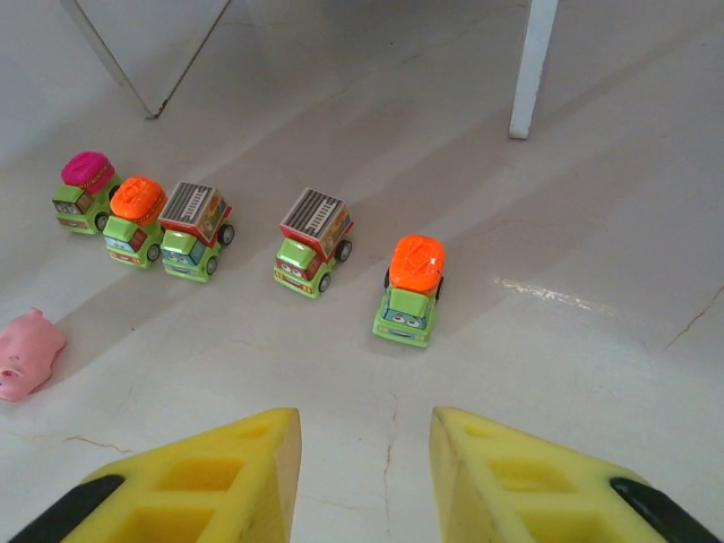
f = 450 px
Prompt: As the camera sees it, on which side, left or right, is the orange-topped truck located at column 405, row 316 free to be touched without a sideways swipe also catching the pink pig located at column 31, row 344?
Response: Right

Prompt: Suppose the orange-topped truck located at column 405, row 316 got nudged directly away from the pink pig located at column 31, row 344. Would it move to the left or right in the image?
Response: Right

